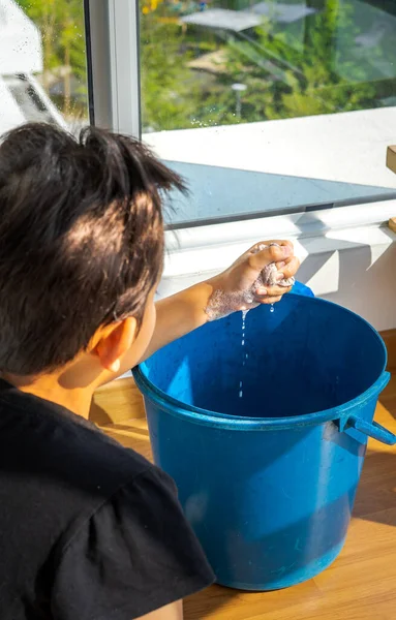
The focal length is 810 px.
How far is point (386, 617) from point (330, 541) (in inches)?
5.0

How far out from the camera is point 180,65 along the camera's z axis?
1.40 meters

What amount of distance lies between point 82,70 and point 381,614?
0.96 m

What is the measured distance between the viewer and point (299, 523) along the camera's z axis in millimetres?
1084

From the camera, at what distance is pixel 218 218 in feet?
4.96

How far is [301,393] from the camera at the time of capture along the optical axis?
133 centimetres

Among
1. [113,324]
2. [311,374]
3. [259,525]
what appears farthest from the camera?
[311,374]

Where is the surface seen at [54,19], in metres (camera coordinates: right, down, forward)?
(-0.23, -0.46, 1.27)

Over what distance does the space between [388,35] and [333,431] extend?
87 centimetres

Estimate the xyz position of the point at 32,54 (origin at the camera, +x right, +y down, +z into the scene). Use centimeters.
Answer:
(-27, -41, 129)

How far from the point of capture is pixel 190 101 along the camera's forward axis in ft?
4.75

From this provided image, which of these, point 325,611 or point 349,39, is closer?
point 325,611

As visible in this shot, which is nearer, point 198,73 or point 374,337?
point 374,337

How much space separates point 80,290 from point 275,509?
1.82 feet

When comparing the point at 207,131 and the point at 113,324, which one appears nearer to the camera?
the point at 113,324

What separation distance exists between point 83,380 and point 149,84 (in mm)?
817

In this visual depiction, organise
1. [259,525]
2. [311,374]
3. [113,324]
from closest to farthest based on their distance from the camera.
[113,324]
[259,525]
[311,374]

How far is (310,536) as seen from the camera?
1.11 meters

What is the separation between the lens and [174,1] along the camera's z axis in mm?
1335

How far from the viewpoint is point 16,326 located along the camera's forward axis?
0.63 metres

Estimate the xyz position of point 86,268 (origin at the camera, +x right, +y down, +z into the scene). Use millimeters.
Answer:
(-85, -32, 611)

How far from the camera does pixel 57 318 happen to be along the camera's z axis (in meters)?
0.63

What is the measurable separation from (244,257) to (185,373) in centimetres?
29
